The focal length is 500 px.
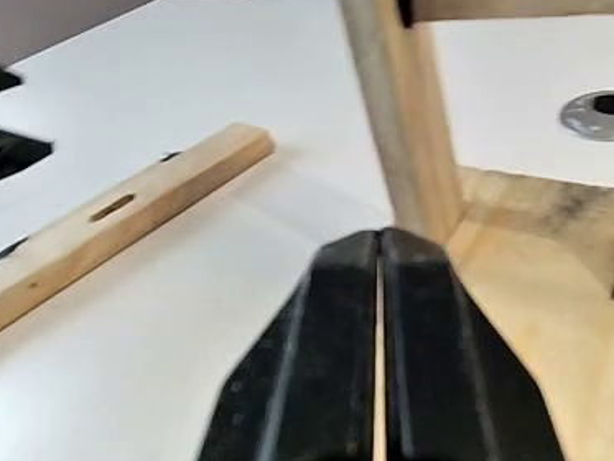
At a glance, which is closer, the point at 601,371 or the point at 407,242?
the point at 407,242

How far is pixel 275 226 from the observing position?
12.06 inches

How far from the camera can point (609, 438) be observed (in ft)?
0.466

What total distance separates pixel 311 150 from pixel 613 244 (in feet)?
0.720

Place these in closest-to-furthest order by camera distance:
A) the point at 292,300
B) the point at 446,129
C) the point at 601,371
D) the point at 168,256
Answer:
the point at 292,300 → the point at 601,371 → the point at 446,129 → the point at 168,256

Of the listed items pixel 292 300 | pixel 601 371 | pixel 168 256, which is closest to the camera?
pixel 292 300

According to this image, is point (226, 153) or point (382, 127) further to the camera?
point (226, 153)

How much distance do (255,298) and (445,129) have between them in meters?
0.129

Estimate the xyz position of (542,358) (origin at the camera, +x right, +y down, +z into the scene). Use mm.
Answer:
(82, 45, 167)

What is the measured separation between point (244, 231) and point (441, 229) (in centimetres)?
13.5

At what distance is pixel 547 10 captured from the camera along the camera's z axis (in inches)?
5.78

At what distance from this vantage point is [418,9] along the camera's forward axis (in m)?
0.170

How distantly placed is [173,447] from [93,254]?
14.4 centimetres

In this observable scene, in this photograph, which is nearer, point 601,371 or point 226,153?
point 601,371

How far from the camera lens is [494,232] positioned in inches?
8.57

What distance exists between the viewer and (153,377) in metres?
0.243

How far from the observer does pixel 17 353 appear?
0.281 m

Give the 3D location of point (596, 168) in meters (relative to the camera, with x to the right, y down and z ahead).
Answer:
(0.163, -0.035, 0.265)

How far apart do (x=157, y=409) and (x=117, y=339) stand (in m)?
0.055

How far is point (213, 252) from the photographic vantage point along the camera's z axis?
0.996 ft

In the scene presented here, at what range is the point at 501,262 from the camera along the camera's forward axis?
20.3 centimetres

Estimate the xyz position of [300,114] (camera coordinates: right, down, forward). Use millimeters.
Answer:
(-5, -95, 412)

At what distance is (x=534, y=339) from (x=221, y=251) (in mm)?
186
